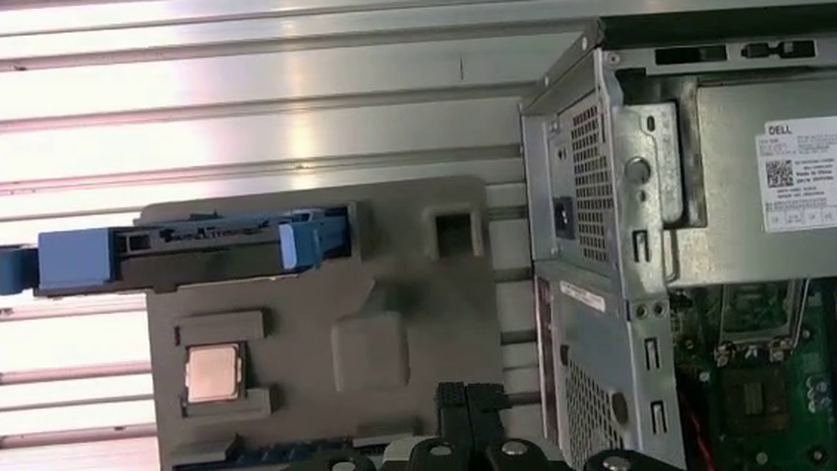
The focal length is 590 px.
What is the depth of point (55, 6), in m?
0.381
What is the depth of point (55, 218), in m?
0.375
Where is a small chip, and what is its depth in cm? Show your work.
Location: (214, 366)
Edge pixels: (187, 373), (242, 373)
Size in pixels = 242 - 187 = 55 px
Real size ≈ 3.3 cm
Distance from the camera = focal length * real size / size in pixels = 590 * 3.3 / 55 = 35.4 cm
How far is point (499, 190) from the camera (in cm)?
38.1
